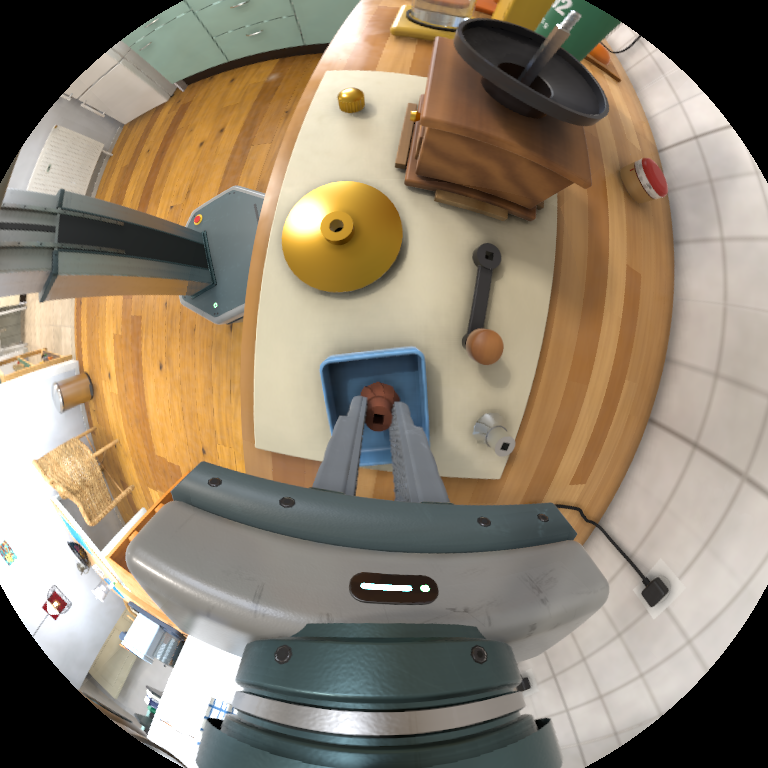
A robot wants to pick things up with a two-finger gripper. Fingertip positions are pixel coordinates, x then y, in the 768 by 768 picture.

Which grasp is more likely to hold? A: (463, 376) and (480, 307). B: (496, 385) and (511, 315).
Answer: A

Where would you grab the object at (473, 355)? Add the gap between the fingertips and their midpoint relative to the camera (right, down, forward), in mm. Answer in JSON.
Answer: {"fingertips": [[466, 370], [483, 316]], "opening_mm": 49, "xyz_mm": [78, -34, 212]}

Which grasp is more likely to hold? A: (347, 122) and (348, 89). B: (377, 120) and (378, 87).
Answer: A

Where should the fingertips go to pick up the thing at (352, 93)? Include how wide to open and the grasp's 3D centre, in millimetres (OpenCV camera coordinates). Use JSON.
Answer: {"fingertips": [[329, 107], [375, 101]], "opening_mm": 47, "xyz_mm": [-32, -285, 154]}

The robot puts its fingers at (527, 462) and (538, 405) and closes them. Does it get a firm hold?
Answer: No

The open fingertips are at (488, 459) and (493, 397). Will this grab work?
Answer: Yes

